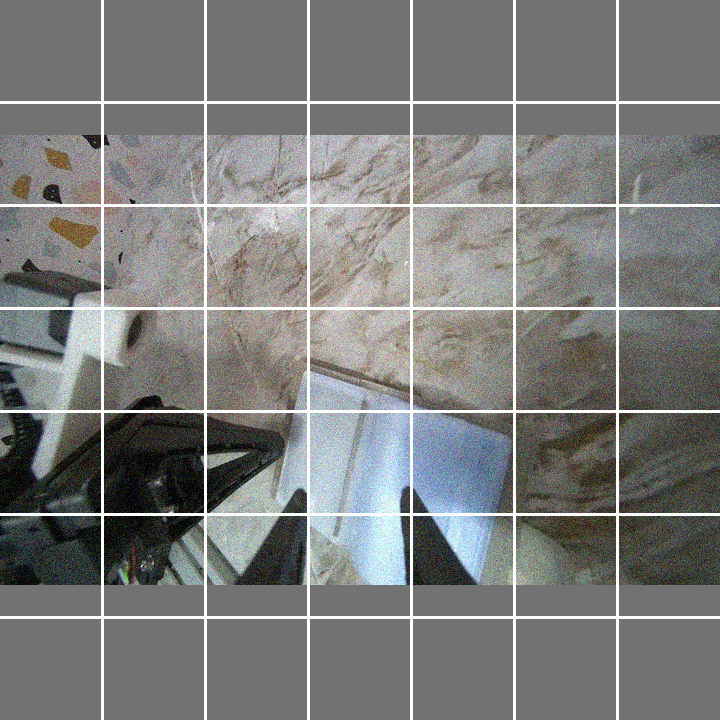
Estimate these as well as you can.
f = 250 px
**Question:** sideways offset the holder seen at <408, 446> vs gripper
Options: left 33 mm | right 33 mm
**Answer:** right 33 mm

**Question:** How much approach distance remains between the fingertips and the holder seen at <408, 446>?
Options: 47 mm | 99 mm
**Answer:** 47 mm

